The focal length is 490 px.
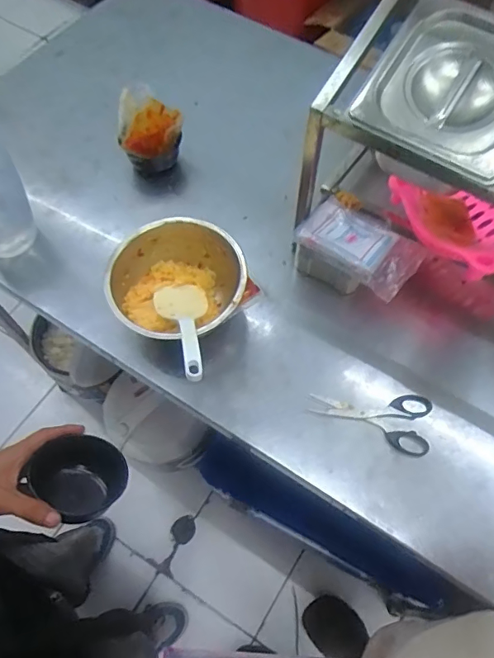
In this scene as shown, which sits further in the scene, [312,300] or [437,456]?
[312,300]

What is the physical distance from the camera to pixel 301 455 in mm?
575

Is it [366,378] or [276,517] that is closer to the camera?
[366,378]

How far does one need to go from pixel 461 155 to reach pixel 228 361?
1.157 feet

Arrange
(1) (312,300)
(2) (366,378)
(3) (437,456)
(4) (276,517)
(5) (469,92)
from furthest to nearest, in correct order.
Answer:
(4) (276,517)
(1) (312,300)
(2) (366,378)
(3) (437,456)
(5) (469,92)

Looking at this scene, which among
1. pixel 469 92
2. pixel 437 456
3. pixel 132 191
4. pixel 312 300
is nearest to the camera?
pixel 469 92

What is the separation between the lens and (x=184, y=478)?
4.421ft

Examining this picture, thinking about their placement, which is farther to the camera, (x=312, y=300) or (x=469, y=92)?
(x=312, y=300)

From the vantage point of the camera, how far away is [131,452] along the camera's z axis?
1071 millimetres

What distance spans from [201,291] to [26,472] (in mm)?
300

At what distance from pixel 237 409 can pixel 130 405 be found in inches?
22.28

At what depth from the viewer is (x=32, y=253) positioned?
71.6 centimetres

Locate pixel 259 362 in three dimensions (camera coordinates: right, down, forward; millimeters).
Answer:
(17, 45, 633)

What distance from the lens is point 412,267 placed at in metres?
0.607

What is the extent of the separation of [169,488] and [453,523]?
3.147ft

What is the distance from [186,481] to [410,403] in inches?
35.54

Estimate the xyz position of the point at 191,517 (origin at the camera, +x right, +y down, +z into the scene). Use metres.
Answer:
(-0.155, 0.527, 1.333)

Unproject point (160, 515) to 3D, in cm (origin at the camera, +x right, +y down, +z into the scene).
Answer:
(-24.2, 52.4, 134.0)

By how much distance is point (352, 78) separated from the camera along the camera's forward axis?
0.534 m

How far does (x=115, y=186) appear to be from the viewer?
776mm

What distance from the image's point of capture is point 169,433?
3.472 ft

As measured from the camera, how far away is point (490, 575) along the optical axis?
513 millimetres

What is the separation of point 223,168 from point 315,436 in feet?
1.540
